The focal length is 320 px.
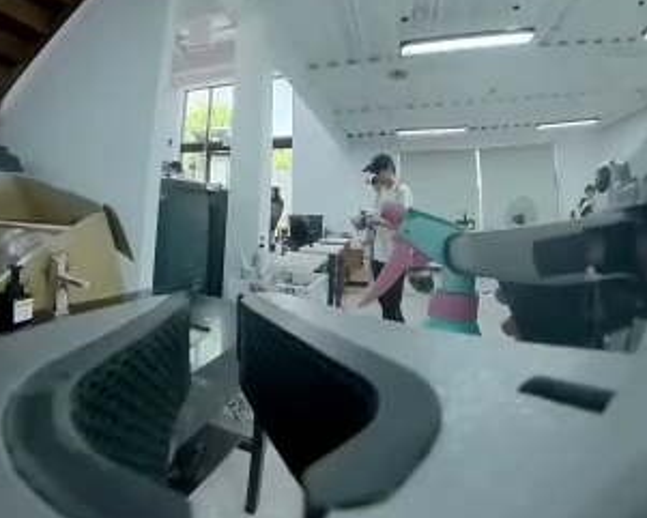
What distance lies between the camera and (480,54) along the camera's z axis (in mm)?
3067

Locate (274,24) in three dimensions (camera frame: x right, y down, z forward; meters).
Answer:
(-0.284, -1.807, 2.096)

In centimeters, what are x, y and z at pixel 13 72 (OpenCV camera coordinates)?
(-194.2, -107.5, 118.8)

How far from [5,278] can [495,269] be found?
87.8 centimetres

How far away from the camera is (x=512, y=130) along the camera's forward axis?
508.0 cm

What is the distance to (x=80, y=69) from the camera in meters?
1.265

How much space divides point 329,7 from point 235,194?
5.790 ft

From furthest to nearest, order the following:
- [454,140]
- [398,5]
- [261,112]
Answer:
1. [454,140]
2. [398,5]
3. [261,112]

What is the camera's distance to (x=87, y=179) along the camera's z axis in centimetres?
132.0

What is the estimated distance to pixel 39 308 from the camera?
0.651 m

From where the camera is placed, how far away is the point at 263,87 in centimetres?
196.9

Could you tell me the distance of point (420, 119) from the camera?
4.662 m

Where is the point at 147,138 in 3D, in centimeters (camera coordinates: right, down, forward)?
(-78.2, -51.5, 124.1)

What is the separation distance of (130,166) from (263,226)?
1000mm

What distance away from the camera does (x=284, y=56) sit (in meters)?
2.646

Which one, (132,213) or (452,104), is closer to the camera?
(132,213)

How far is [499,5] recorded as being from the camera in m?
2.227

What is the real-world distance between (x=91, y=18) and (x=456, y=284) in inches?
87.94

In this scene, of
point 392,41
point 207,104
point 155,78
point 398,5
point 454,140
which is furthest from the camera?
point 454,140

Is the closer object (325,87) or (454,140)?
(325,87)

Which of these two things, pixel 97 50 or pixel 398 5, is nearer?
pixel 97 50

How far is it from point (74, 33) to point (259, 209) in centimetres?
170.3

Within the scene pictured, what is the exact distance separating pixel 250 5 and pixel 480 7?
2.009 meters
